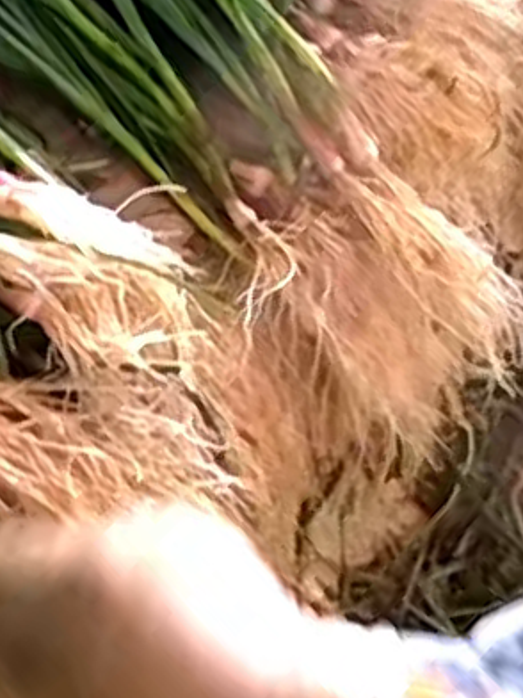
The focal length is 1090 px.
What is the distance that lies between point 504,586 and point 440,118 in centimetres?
34.8

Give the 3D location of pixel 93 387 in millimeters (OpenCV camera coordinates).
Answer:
(-69, 16, 450)

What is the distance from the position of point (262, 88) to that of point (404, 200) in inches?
3.70

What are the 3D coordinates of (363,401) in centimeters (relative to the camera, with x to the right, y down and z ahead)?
(5.1, 2.6, 55.2)

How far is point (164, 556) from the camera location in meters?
0.339

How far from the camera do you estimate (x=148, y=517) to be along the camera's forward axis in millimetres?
346

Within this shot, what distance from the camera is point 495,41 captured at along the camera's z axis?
0.636m

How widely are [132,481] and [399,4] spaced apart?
0.313 meters

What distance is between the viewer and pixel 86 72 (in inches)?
21.79

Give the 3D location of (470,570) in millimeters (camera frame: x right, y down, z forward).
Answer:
(146, 154, 798)

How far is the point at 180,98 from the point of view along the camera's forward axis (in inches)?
21.84

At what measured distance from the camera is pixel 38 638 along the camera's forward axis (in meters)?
0.326

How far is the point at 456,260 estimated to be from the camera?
1.861ft

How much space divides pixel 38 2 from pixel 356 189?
0.649 feet

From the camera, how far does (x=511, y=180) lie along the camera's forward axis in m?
0.866

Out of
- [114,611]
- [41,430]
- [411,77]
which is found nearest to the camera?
[114,611]

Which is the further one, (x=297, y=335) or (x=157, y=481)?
(x=297, y=335)

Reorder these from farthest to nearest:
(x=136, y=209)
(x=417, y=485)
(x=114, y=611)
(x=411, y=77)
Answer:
1. (x=417, y=485)
2. (x=411, y=77)
3. (x=136, y=209)
4. (x=114, y=611)

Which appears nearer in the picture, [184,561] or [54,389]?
[184,561]

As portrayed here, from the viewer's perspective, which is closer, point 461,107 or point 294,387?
point 294,387

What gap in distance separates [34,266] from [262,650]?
0.654 feet

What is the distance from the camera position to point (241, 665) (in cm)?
32.0

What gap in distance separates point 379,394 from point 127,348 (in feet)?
0.502
